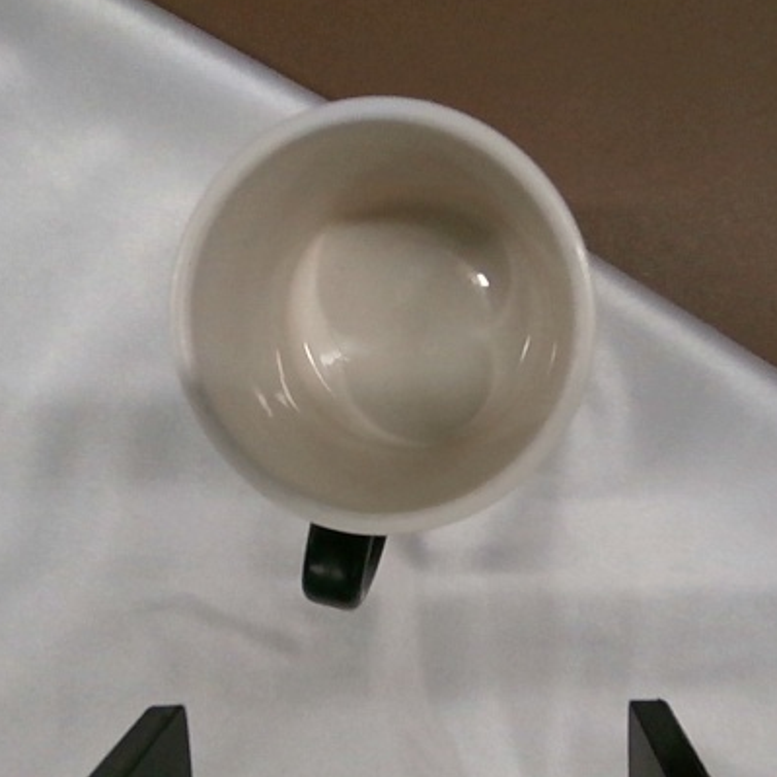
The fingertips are 9.5cm off the tabletop.
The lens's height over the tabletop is 25.0cm.
